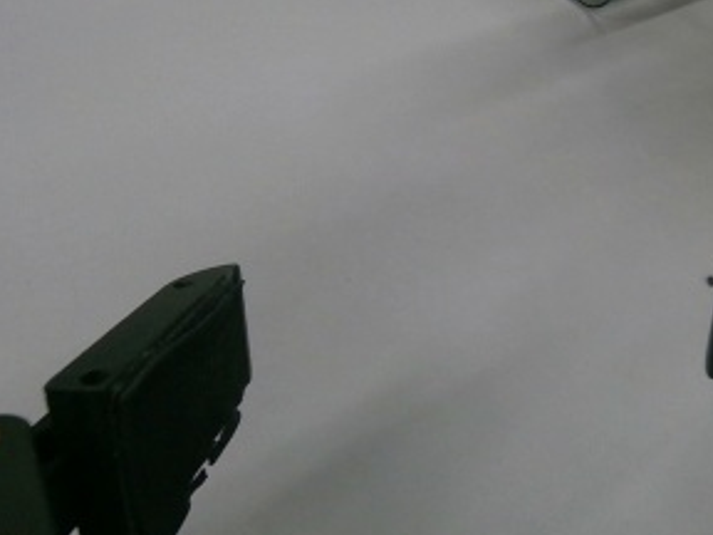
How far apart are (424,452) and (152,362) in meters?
0.089

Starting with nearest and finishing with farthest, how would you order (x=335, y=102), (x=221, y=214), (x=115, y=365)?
(x=115, y=365) → (x=221, y=214) → (x=335, y=102)

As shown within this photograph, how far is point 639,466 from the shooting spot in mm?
129

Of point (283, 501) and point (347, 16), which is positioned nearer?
point (283, 501)

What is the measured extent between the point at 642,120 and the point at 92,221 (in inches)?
8.01

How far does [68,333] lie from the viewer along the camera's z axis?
16.0 centimetres

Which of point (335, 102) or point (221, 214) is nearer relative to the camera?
point (221, 214)

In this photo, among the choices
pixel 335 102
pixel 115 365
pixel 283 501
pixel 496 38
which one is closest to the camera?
pixel 115 365

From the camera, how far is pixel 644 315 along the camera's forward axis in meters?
0.153

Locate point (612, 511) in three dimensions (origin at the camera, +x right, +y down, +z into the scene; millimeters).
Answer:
(62, 59, 124)

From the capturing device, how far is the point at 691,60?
0.728 ft

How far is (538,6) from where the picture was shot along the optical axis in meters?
0.248

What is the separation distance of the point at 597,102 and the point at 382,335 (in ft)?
0.447

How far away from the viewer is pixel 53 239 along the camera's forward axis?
0.587 feet

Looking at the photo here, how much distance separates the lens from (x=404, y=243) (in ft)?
0.565

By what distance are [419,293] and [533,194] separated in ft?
0.189

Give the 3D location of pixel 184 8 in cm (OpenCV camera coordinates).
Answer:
(-7.7, -11.8, 25.3)

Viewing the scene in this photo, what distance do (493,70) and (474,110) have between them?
0.092 feet

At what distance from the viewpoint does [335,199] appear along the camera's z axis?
18.4 cm

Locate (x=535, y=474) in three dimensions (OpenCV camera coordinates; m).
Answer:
(0.045, 0.052, 0.130)

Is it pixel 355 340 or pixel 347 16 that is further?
pixel 347 16

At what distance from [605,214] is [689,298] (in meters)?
0.039

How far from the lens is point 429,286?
163 millimetres
